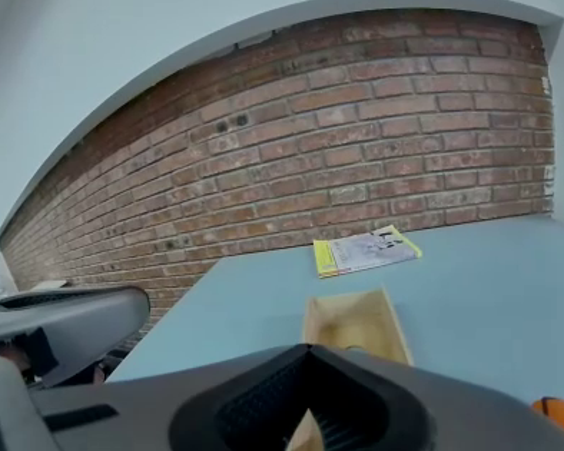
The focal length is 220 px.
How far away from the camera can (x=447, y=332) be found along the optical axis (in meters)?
0.244

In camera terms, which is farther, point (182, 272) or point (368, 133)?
point (182, 272)

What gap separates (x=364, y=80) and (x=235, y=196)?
1.761 feet

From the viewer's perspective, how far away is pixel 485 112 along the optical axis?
17.61 inches

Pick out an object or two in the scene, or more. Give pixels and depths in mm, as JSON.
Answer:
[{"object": "holder", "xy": [351, 319], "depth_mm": 316}]

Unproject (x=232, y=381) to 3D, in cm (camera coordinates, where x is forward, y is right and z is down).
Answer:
(6.5, -1.9, 5.4)

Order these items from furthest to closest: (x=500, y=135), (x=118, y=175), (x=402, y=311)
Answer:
(x=118, y=175)
(x=500, y=135)
(x=402, y=311)

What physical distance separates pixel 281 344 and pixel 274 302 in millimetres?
129

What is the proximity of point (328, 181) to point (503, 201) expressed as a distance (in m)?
0.603

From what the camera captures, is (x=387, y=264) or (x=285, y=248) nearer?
(x=387, y=264)

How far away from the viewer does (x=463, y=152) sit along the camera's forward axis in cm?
50.6

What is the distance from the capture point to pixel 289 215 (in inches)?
27.86

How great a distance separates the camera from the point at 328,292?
438 mm

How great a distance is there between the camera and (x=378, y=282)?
1.372 feet

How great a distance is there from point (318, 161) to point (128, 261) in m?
1.027

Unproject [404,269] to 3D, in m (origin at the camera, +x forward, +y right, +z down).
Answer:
(0.432, 0.275, 0.099)

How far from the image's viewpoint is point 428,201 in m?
0.578

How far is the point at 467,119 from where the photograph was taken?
47.5 centimetres
